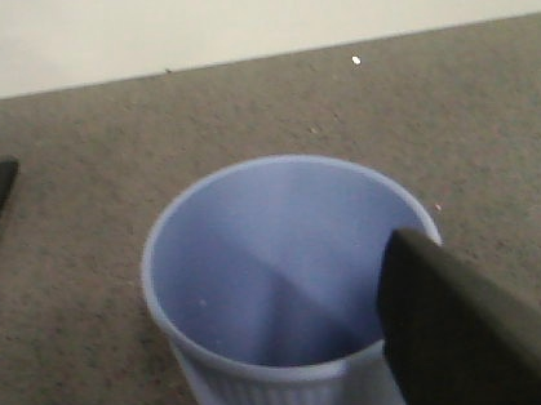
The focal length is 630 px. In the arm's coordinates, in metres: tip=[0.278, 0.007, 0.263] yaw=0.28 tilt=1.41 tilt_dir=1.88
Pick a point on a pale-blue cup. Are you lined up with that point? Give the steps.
Pale-blue cup: at (289, 258)
Spot straight below the gripper: below the image
Gap right in the image: about 0.021 m
Gap up in the image: about 0.079 m
Image right, in the arm's axes = (cos(yaw), sin(yaw)) = (cos(0.28), sin(0.28)) = (0.961, 0.276)
Image up, in the arm's axes = (-sin(yaw), cos(yaw)) = (-0.276, 0.961)
Move = gap right * image right + gap up * image up = 0.021 * (0.961, 0.276) + 0.079 * (-0.276, 0.961) = (-0.002, 0.082) m
New position = tip + move = (0.278, 0.007) + (-0.002, 0.082) = (0.276, 0.089) m
Distance to move = sqrt((-0.002)^2 + 0.082^2) = 0.082 m
Lined up (within 0.02 m)? 0.082 >= 0.02, so no
